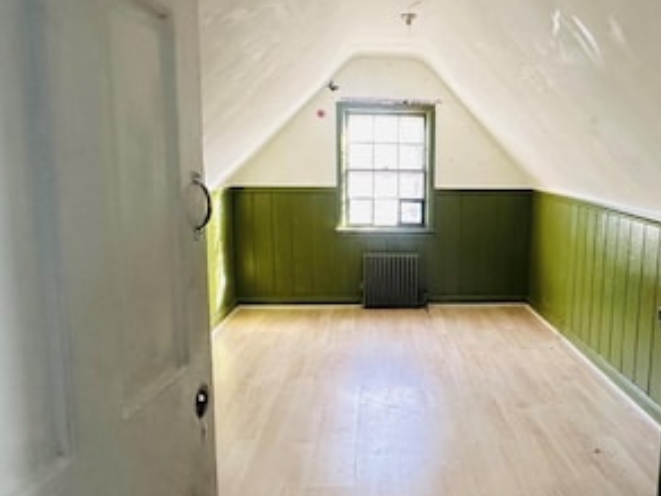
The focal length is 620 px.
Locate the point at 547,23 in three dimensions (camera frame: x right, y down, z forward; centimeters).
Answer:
(87, -89, 236)

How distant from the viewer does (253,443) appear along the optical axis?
9.80 ft

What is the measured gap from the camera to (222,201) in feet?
17.4

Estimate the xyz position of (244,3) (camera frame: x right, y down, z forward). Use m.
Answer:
(-0.27, -0.83, 2.19)

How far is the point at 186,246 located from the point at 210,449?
1.36 ft

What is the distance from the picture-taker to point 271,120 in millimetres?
4488

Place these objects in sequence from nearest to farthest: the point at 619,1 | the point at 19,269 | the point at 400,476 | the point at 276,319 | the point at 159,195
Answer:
the point at 19,269 → the point at 159,195 → the point at 619,1 → the point at 400,476 → the point at 276,319

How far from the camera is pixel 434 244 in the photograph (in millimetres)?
5512

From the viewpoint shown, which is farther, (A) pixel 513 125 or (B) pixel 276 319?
(B) pixel 276 319

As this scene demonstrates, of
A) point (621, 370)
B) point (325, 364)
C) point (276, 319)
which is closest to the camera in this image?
point (621, 370)

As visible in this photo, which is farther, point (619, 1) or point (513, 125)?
point (513, 125)

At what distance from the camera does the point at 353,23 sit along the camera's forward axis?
391 cm

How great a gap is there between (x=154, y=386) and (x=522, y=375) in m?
3.22

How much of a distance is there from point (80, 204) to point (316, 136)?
4.81 metres

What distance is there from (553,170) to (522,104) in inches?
34.0

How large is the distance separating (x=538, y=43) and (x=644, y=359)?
1737 mm

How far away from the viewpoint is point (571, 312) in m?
4.31

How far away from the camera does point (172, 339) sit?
101cm

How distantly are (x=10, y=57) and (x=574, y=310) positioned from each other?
4217 millimetres

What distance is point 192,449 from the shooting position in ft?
3.60

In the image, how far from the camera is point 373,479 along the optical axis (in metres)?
2.59

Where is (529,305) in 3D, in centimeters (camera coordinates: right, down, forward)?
(182, 53, 544)
